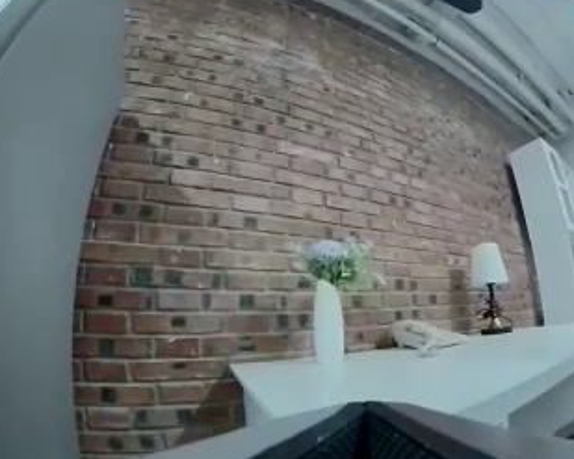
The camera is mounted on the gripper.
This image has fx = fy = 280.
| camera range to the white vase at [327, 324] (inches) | 25 |
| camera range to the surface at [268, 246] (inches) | 34 |
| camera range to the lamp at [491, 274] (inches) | 36 |
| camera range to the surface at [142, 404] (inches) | 24 |
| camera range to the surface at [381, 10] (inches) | 54 |
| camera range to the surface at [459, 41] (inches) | 57 |
